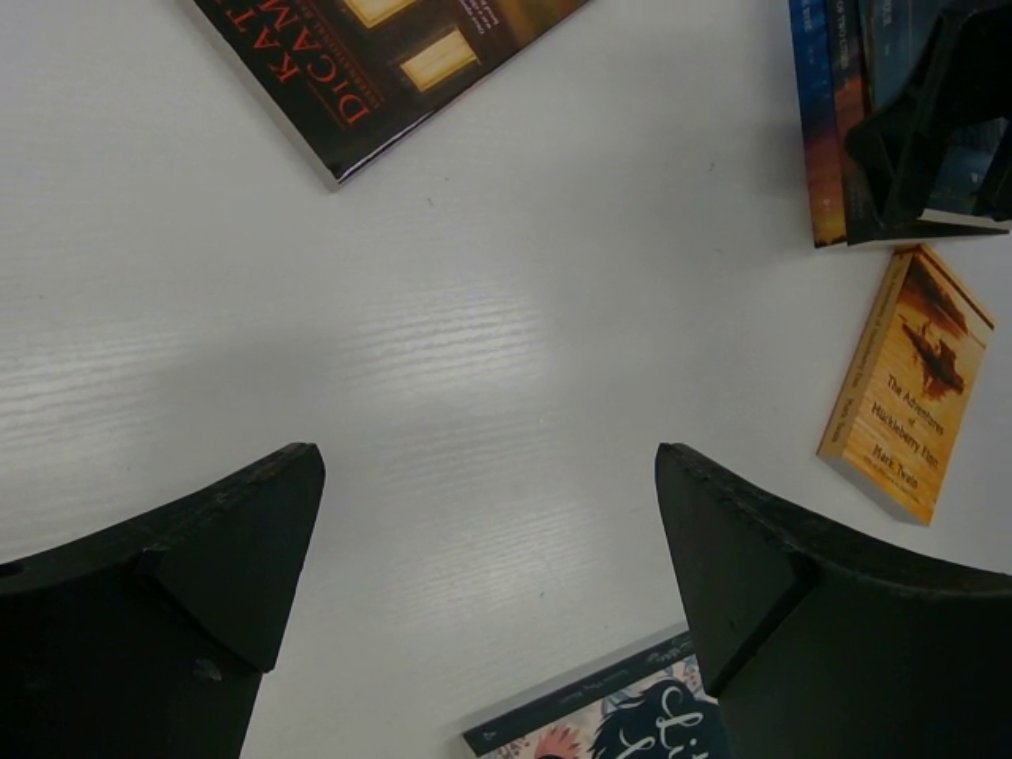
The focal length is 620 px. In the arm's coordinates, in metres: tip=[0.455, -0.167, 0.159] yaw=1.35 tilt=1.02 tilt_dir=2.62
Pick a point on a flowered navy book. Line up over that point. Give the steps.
Flowered navy book: at (644, 707)
Where the gripper would land: (360, 443)
Error right in the image ≈ 0.146 m
Error up in the image ≈ -0.139 m
Image right, in the arm's axes = (cos(yaw), sin(yaw)) = (cos(1.35), sin(1.35)) = (0.219, 0.976)
Image up, in the arm's axes = (-sin(yaw), cos(yaw)) = (-0.976, 0.219)
Move = error right × image right + error up × image up = 0.146 × (0.219, 0.976) + (-0.139) × (-0.976, 0.219) = (0.168, 0.112) m
New position = tip + move = (0.455, -0.167) + (0.168, 0.112) = (0.623, -0.055) m
Length of the move = √(0.168² + 0.112²) = 0.202 m
Already lined up (within 0.02 m)? 0.202 ≥ 0.02, so no
